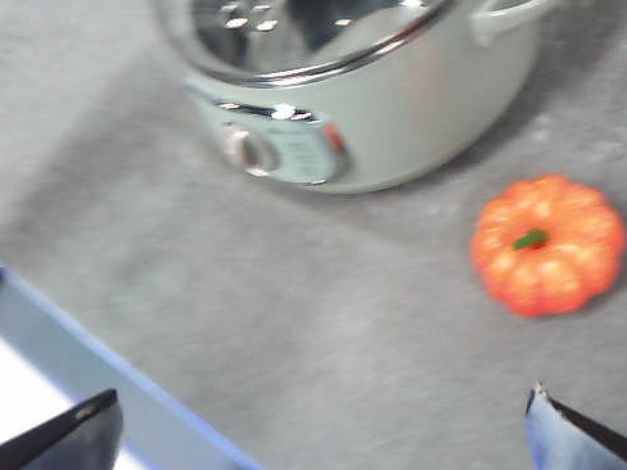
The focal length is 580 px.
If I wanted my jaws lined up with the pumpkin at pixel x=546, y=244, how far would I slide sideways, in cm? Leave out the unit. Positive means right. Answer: 12.3
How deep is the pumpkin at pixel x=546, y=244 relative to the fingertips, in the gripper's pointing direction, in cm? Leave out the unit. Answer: 19.4
